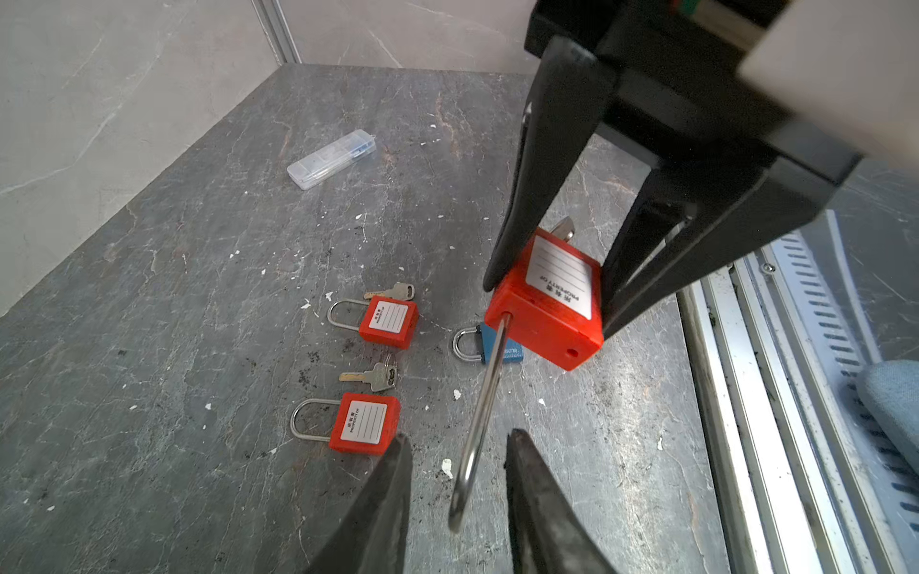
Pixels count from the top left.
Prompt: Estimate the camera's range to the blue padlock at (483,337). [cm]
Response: 29.1 centimetres.

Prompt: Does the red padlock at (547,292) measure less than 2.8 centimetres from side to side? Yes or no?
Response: No.

